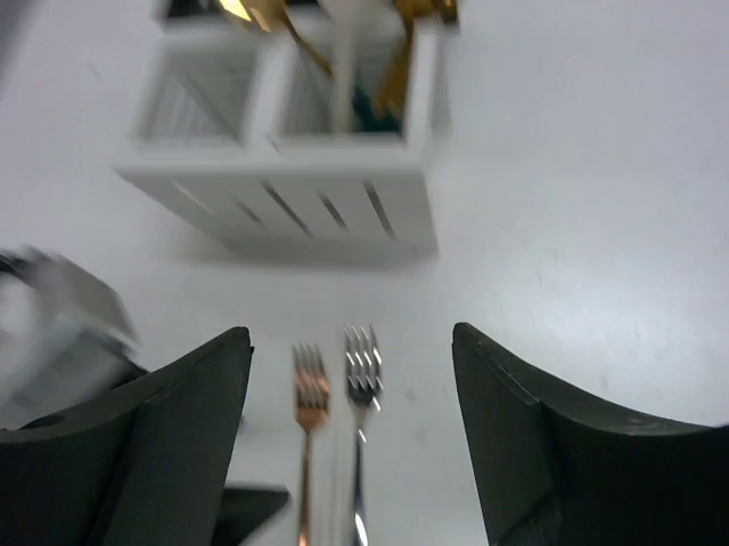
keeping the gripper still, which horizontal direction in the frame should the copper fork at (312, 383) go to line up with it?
Right
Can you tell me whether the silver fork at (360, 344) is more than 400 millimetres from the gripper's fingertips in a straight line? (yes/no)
No
